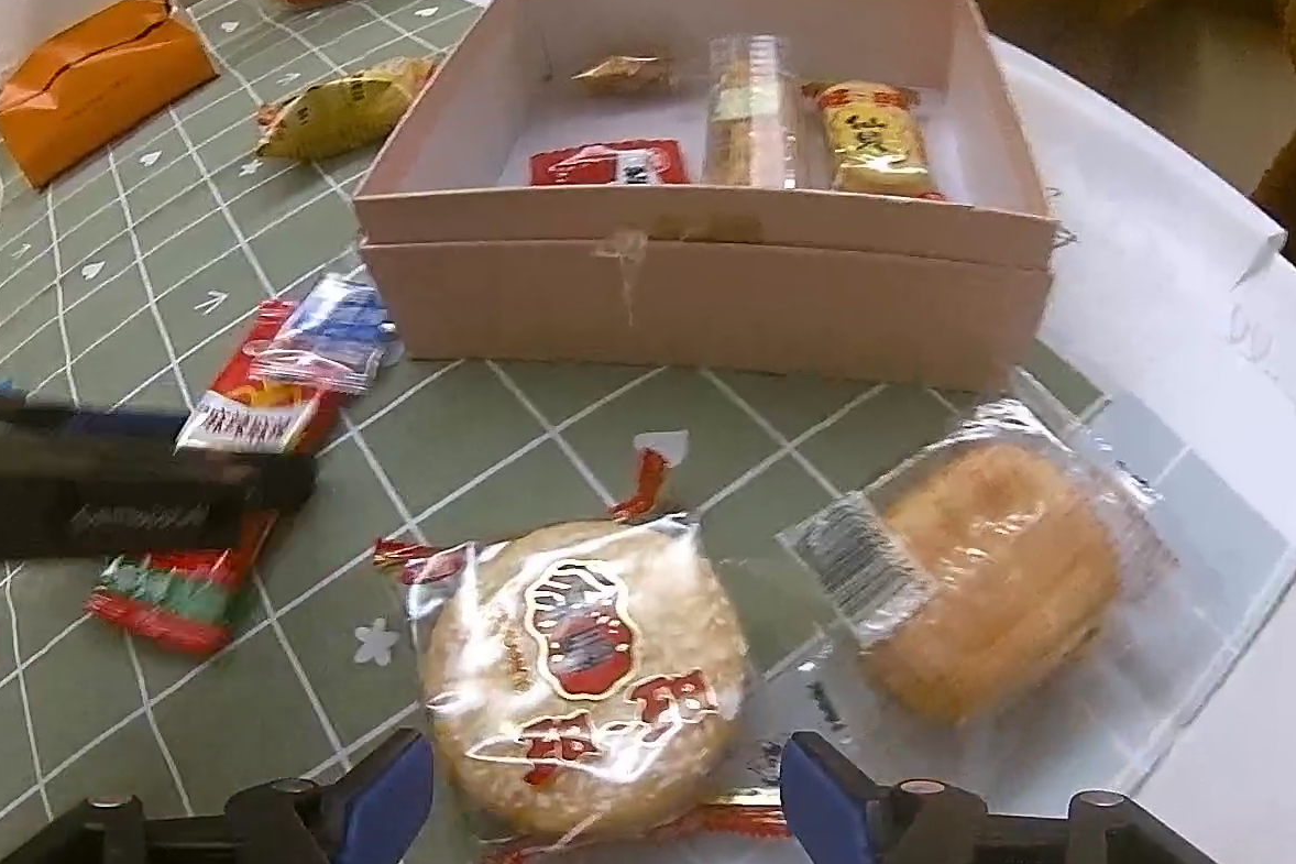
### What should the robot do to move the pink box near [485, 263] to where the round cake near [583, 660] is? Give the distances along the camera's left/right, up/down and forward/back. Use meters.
right 0.030 m / down 0.108 m / back 0.045 m

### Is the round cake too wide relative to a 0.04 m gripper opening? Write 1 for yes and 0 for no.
1

